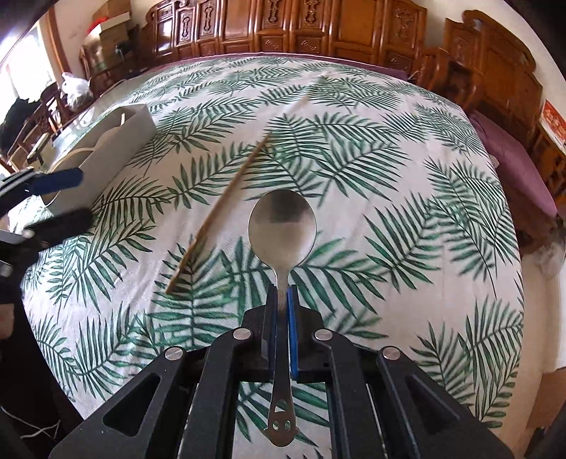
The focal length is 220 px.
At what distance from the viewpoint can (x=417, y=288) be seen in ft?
0.46

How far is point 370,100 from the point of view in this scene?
0.29 meters

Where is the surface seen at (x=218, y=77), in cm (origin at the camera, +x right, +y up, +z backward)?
(-14.6, 37.0, -38.3)

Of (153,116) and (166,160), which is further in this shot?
(153,116)

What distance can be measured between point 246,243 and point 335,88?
13.19 inches

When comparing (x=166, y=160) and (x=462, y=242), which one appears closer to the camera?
(x=462, y=242)

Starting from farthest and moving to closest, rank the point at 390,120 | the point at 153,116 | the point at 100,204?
the point at 153,116
the point at 390,120
the point at 100,204

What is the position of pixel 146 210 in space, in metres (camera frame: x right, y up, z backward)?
(-0.137, 0.029, -0.189)

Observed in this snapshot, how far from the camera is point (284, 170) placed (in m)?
0.20

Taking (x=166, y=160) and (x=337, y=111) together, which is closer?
(x=166, y=160)

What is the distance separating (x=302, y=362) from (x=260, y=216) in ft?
0.29

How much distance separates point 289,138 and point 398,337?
224mm

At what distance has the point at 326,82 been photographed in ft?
1.10

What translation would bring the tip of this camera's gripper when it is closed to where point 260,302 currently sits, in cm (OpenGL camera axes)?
(-1.6, -0.7, -1.4)

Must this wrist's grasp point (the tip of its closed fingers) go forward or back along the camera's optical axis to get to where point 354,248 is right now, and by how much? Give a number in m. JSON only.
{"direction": "forward", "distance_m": 0.031}

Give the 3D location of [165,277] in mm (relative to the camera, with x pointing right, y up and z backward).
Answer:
(-93, -31, -153)

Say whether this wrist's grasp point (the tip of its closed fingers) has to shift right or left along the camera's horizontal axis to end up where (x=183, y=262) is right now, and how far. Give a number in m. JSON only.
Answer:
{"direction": "left", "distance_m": 0.078}

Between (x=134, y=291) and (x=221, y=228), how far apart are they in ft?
0.31

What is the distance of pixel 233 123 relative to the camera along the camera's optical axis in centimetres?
25.6

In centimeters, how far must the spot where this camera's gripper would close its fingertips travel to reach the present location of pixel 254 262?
4.0

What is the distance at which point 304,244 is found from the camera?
0.13 metres

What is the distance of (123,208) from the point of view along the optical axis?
19.3cm

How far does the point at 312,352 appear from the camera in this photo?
0.07 m

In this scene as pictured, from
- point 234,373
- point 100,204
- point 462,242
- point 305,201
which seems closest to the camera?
point 234,373

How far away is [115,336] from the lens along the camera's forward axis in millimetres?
127

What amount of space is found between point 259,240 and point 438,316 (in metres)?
0.15

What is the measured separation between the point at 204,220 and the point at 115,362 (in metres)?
0.15
